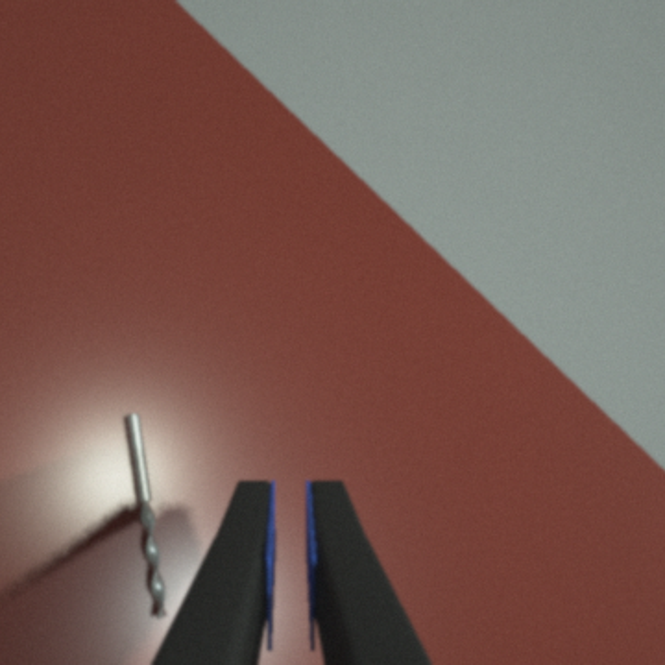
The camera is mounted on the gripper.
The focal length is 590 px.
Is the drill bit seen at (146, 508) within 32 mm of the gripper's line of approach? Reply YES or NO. NO
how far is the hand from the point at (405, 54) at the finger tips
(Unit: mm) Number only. 251
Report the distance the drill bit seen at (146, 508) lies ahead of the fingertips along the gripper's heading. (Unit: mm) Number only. 40
